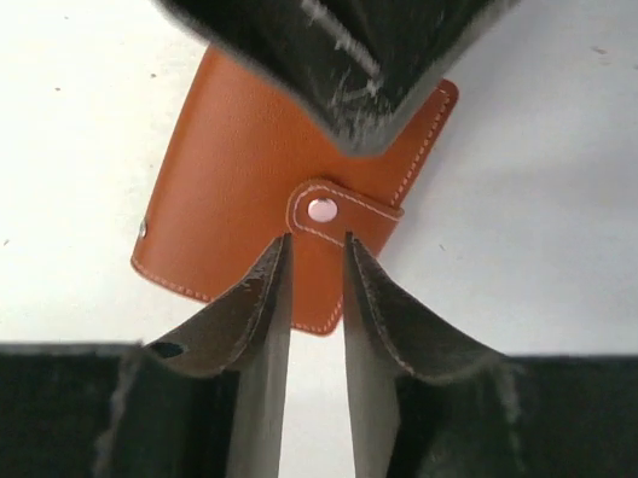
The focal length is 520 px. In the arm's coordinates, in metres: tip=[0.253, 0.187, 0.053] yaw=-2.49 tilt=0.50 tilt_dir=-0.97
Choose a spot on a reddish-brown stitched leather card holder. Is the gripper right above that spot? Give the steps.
Reddish-brown stitched leather card holder: at (259, 181)
Where the gripper would land: (315, 214)
Error right in the image: about -0.019 m
Error up in the image: about 0.010 m
Image right, in the arm's axes = (cos(yaw), sin(yaw)) = (cos(-2.49), sin(-2.49)) = (-0.795, -0.606)
Image up, in the arm's axes = (-sin(yaw), cos(yaw)) = (0.606, -0.795)
Move = error right * image right + error up * image up = -0.019 * (-0.795, -0.606) + 0.010 * (0.606, -0.795) = (0.021, 0.004) m
Target = tip + move = (0.253, 0.187) + (0.021, 0.004) = (0.274, 0.191) m
Distance to move = sqrt(0.021^2 + 0.004^2) = 0.021 m
Lined up (within 0.02 m)? 0.021 >= 0.02, so no
